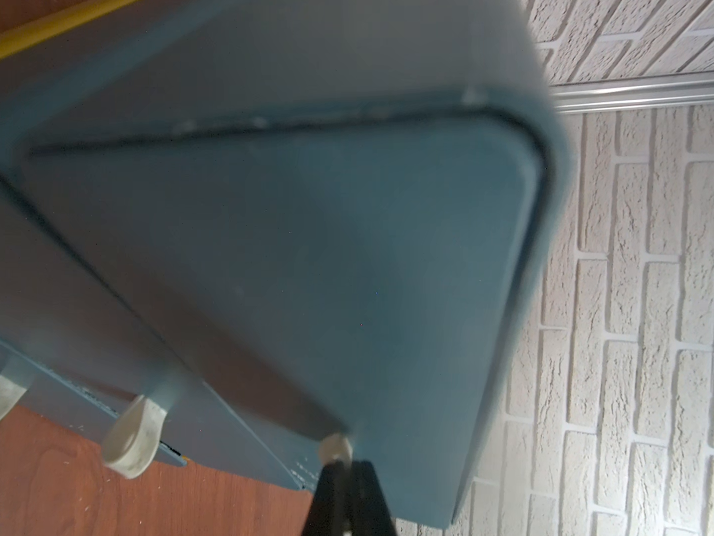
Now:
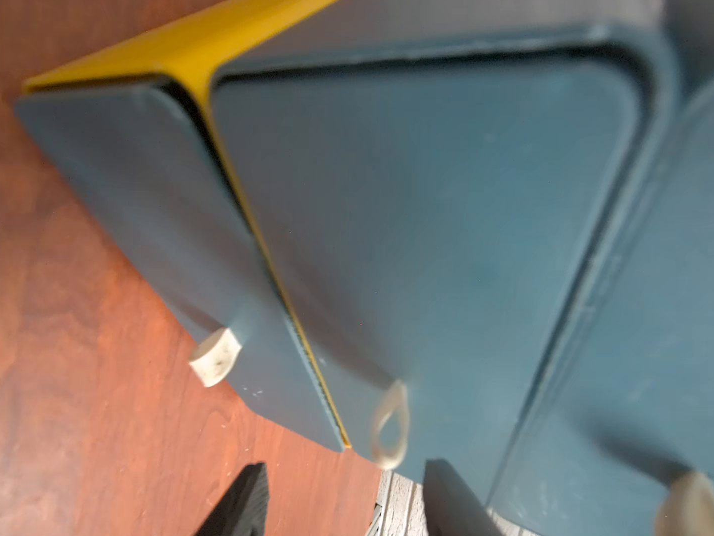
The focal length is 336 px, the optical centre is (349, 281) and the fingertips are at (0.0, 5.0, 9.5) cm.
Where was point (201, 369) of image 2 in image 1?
out of view
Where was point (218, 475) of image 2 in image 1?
[70, 511]
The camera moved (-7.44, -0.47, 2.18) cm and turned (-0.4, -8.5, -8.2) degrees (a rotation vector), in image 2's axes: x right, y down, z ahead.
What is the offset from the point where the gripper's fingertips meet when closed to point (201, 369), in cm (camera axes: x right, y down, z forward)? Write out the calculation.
Match in image 1: out of view, so can't triangulate
Depth by eye: about 12.3 cm
Right of the camera: about -5.4 cm
Down from the camera: about 3.0 cm
Offset = (right, down, depth) - fingertips = (-5.4, 3.0, 12.3) - (0.0, 5.0, 9.5) = (-5.4, -2.0, 2.8) cm
Between the fingers? no
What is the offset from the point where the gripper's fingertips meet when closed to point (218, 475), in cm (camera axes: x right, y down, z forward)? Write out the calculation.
Match in image 1: (70, 511)
Lens distortion: small
With the camera's turn undone = (70, 511) rotated by (0.4, 8.5, 8.2) degrees = (121, 449)
Shift in x = 121 - 218 = -97 px
Pixels from centre = 121 - 349 = -228 px
Depth = (focal length * move right - pixels from centre * move ahead) / shift = (336 * (-7.44) - (-228) * 2.18) / (-97) = (-2499.84 - (-497.04)) / (-97) = -2002.8 / (-97) = 20.6 cm
Right of the camera: about -8.0 cm
Down from the camera: about 11.1 cm
Offset = (right, down, depth) - fingertips = (-8.0, 11.1, 20.6) - (0.0, 5.0, 9.5) = (-8.0, 6.1, 11.1) cm
Between the fingers? no
